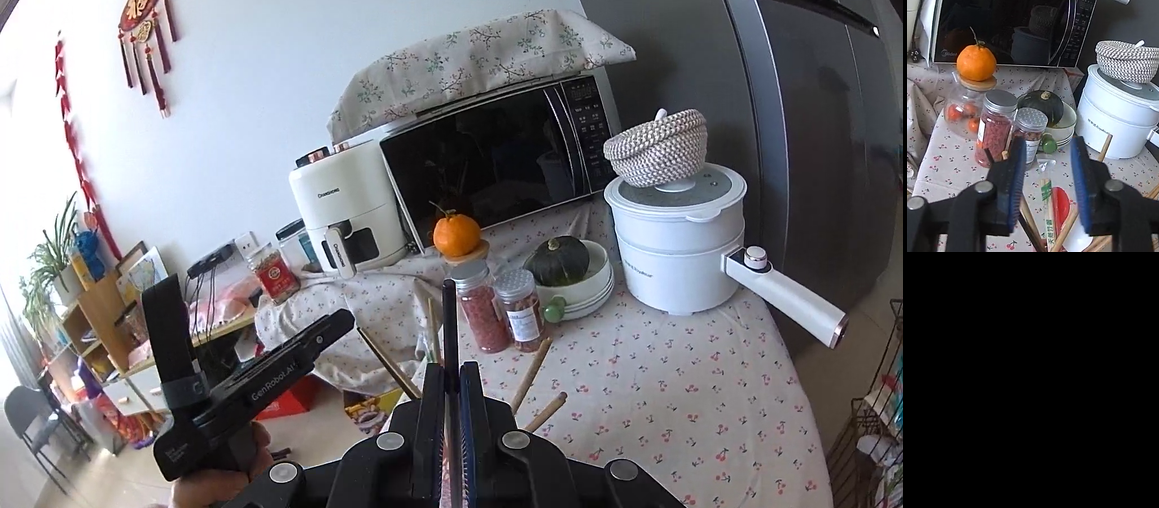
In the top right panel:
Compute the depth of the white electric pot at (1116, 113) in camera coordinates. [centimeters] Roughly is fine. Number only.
48
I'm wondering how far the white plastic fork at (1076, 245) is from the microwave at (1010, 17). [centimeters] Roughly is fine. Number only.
50
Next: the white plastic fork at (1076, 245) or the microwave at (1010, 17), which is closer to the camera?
white plastic fork
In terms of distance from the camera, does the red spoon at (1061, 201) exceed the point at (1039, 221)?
no
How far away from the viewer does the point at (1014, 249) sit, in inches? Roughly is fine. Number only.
12
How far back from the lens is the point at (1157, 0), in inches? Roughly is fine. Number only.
23
